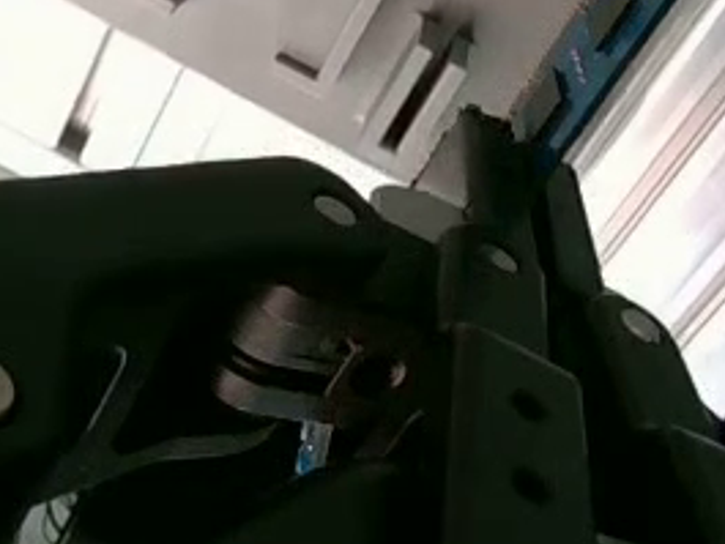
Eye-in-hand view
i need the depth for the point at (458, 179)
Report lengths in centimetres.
It's 15.3 centimetres away.
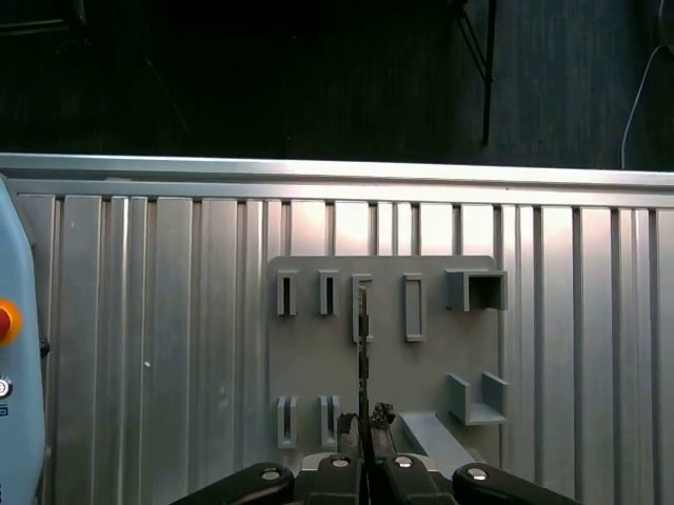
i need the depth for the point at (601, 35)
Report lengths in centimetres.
It's 131.8 centimetres away.
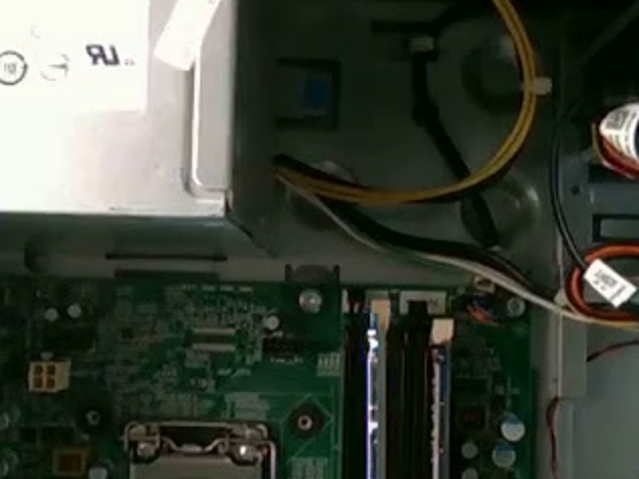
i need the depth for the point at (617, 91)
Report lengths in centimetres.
It's 23.3 centimetres away.
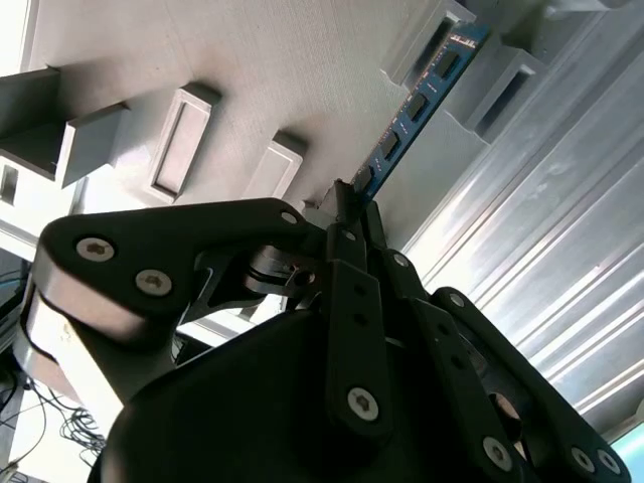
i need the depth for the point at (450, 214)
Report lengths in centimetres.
It's 21.6 centimetres away.
